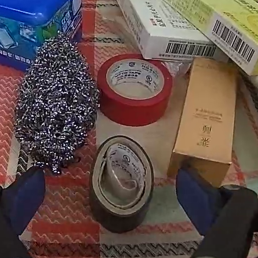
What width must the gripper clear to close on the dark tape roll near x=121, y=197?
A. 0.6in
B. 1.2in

B

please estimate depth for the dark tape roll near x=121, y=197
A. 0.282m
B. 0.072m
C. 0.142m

C

